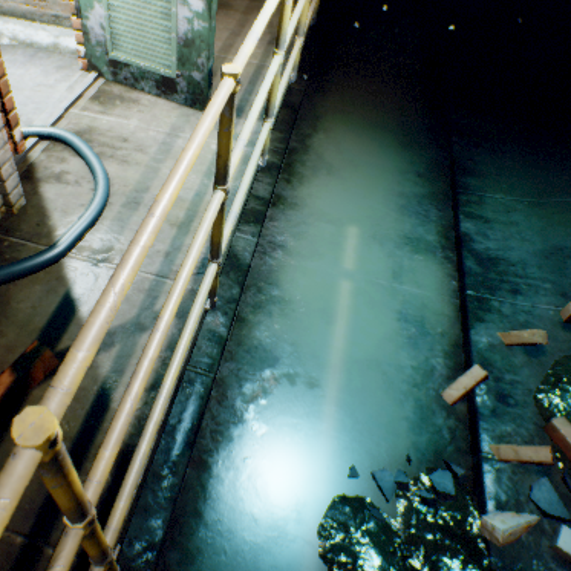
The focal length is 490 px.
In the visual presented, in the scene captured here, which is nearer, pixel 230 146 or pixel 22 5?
pixel 230 146

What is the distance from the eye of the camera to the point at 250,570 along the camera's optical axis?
2.74 meters

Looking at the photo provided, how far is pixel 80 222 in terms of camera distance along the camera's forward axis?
8.43 feet

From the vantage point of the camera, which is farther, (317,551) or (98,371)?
(317,551)

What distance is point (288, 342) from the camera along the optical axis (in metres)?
3.61

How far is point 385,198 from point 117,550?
3.77 metres

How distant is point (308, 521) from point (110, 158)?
8.13ft

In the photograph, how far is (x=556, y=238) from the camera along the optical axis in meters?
4.44

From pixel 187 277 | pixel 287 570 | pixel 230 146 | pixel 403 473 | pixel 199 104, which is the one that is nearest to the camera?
pixel 187 277

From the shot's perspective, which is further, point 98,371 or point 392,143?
point 392,143

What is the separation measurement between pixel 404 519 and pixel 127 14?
360 cm

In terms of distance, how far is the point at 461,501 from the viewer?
305 centimetres

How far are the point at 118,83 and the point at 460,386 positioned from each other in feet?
10.8

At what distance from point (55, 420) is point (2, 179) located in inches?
84.0

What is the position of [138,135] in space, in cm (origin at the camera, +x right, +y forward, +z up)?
(-103, 323, 106)

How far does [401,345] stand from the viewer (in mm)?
3768

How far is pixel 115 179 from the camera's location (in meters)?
2.93

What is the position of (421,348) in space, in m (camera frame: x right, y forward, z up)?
(0.96, 3.78, -0.42)

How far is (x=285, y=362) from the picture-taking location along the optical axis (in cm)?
351

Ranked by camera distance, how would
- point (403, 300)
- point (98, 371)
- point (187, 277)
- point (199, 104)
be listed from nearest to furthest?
1. point (187, 277)
2. point (98, 371)
3. point (199, 104)
4. point (403, 300)

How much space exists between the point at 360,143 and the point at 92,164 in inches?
126

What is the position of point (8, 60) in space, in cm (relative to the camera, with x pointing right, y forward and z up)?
(-226, 356, 184)

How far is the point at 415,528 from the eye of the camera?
9.88 ft
